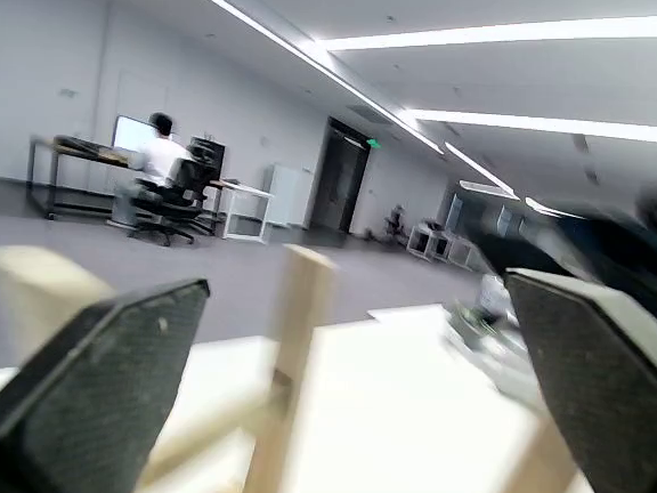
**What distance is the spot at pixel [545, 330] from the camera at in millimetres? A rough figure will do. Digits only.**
78

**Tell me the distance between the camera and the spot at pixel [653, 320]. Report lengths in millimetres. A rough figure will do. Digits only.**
62

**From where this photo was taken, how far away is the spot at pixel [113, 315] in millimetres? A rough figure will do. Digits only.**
61

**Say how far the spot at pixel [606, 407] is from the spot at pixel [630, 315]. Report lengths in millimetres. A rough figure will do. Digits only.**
18

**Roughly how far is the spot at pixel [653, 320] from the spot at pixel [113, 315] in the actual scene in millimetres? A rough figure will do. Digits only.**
98

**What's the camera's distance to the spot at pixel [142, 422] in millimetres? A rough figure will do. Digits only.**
66

